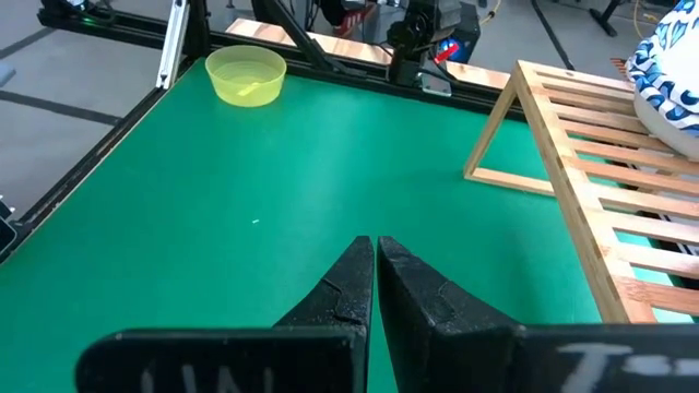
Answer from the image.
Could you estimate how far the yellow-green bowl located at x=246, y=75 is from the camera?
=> About 57.2 cm.
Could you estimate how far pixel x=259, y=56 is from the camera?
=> About 57.9 cm.
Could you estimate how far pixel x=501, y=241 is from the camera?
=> About 43.3 cm.
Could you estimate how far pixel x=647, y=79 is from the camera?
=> About 29.2 cm.
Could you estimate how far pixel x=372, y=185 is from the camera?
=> About 46.7 cm.
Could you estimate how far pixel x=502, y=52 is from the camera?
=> About 243.1 cm.
